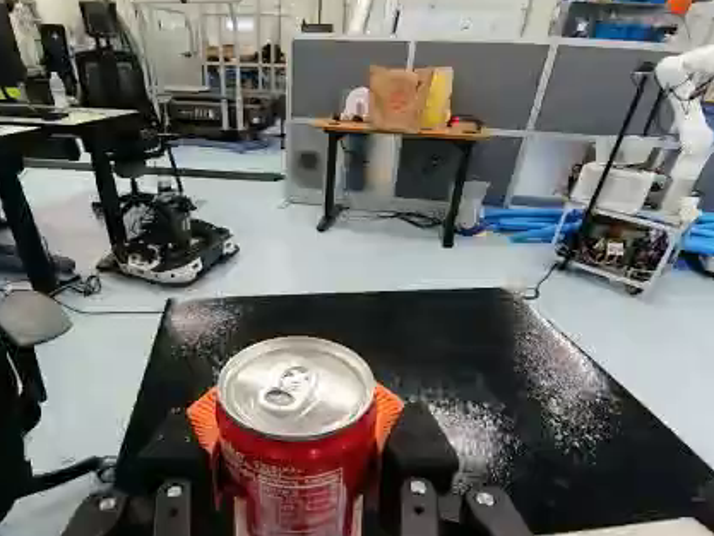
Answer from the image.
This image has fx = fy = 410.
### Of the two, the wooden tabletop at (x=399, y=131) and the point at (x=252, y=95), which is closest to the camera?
wooden tabletop at (x=399, y=131)

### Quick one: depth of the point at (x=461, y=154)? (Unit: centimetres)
290.8

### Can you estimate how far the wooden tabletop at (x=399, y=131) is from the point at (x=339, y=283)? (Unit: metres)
0.943

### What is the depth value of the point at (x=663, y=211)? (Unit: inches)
98.1

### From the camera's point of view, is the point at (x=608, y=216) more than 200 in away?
No

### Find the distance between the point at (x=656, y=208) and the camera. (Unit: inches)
100.3

